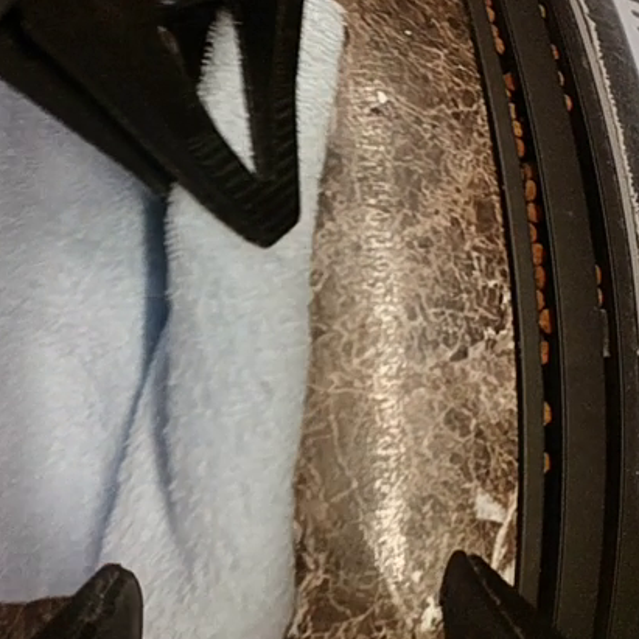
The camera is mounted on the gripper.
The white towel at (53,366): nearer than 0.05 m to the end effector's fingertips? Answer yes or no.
no

